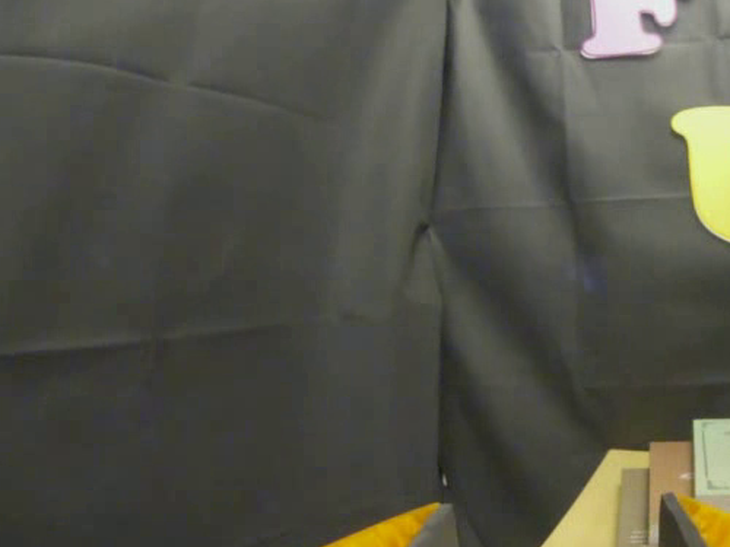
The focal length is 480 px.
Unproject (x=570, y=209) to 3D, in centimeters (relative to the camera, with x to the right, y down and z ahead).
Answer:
(40.2, -14.9, 85.3)

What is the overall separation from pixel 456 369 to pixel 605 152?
24.32 inches

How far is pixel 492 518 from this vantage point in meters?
1.00

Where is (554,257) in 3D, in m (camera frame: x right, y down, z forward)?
(0.373, -0.037, 0.869)

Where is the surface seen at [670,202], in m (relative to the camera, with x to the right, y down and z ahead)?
(0.563, -0.160, 0.726)

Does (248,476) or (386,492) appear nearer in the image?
(248,476)

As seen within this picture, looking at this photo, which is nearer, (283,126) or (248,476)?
(248,476)

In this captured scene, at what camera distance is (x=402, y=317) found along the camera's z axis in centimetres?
94.9

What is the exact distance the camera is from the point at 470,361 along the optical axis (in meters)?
0.97

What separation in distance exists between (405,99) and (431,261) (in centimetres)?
42.5

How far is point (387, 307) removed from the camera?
925mm

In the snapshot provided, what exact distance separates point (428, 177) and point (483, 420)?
633mm

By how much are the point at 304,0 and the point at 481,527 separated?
1.42m

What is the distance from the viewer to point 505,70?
3.183 feet

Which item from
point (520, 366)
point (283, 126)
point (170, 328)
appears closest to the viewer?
point (170, 328)

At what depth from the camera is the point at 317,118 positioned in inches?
32.46

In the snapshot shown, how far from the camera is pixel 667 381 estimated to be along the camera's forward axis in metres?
0.73

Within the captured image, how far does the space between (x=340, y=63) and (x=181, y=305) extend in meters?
0.60

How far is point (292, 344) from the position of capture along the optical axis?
2.484 feet

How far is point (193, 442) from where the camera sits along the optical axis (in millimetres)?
611

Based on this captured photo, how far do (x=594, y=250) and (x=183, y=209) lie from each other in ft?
2.42

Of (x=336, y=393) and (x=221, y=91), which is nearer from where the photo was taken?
(x=221, y=91)

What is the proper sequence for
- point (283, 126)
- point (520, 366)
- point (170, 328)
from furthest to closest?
point (520, 366) → point (283, 126) → point (170, 328)
